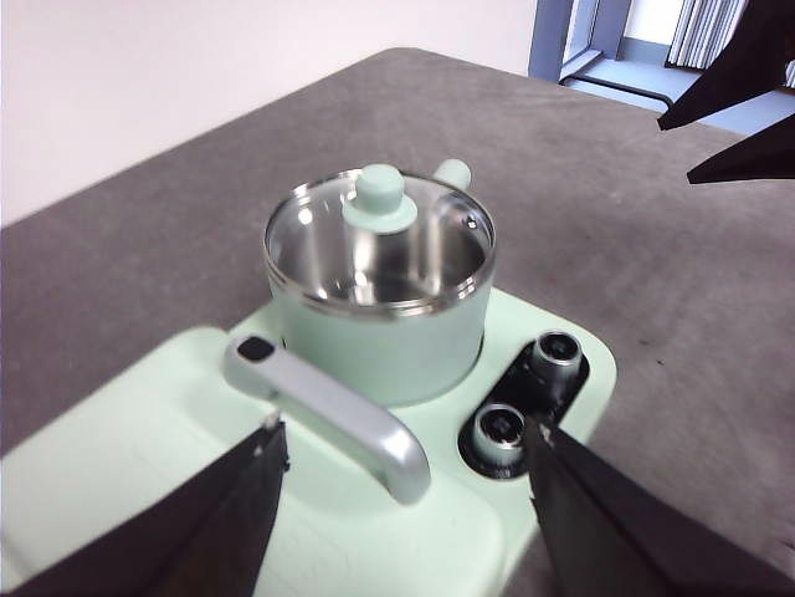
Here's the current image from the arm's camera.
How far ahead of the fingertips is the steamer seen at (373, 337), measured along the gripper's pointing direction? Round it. approx. 20 centimetres
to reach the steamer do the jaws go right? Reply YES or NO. NO
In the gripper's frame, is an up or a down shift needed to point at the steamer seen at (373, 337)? down
